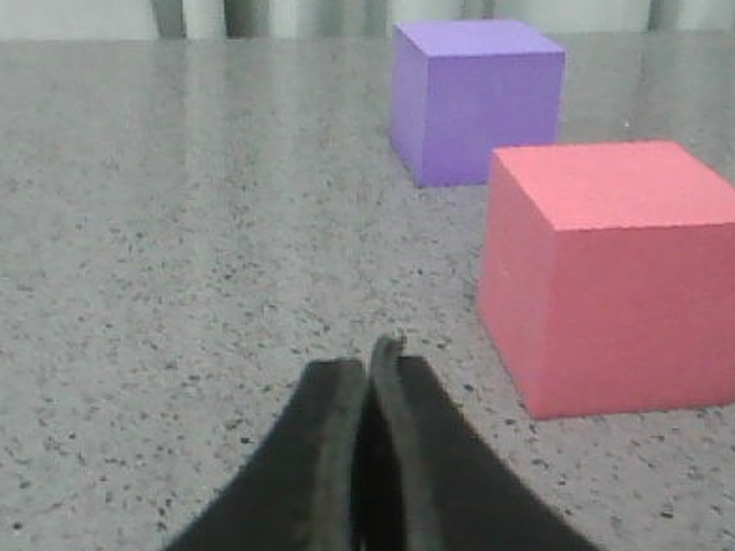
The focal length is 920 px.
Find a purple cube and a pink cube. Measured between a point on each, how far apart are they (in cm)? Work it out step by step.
Purple cube: at (477, 85), depth: about 38.4 cm
Pink cube: at (622, 270), depth: about 23.7 cm
Offset across the image: about 6.9 cm
Depth offset = 38.4 - 23.7 = 14.7 cm
Distance = sqrt(offset across the image^2 + depth offset^2) = sqrt(6.9^2 + 14.7^2) = 16.2 cm
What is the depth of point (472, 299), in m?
0.312
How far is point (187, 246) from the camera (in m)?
0.343
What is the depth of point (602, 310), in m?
0.241
